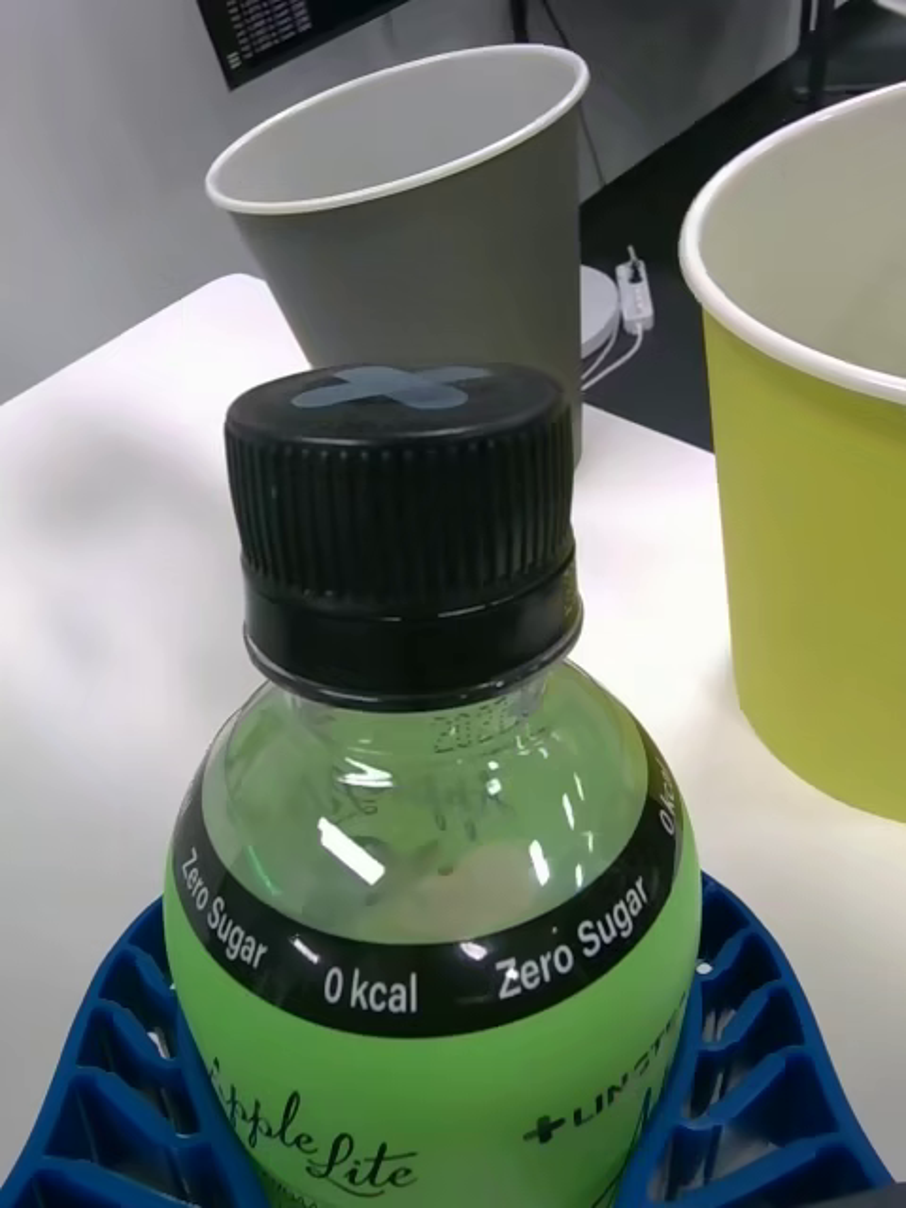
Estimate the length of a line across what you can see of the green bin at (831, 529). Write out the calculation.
Physical size ≈ 26.3 cm
Edge pixels: (792, 123), (792, 771)
Size in the image = 771 - 123 = 648 px
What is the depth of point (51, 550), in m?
0.611
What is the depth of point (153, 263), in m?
1.653
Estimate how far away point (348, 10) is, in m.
1.308
